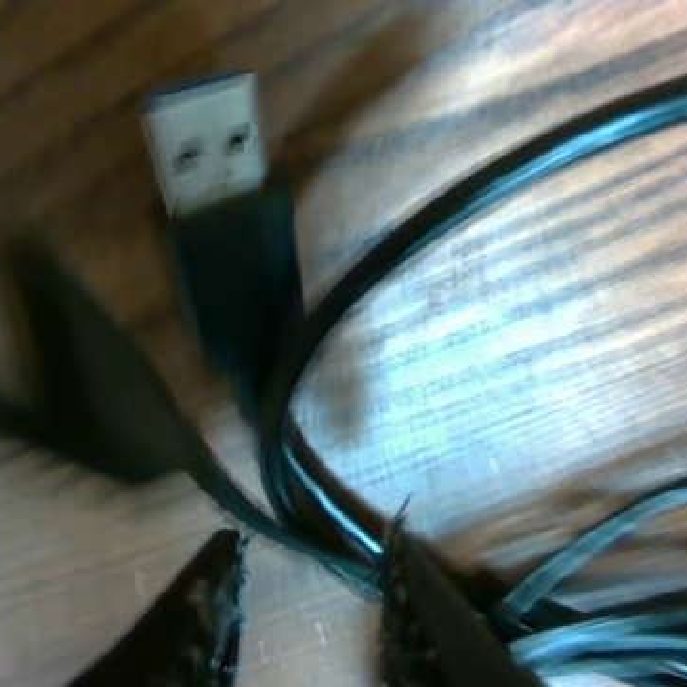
Query: What move in the plane at right angles to the fingers makes the tool tip face the white plug at [201, 117] head-on?
Result: left: 1.4cm / up: 6.4cm
Query: The white plug at [201, 117] — how far ahead of the fingertips along the approach axis?
Result: ~0.9cm
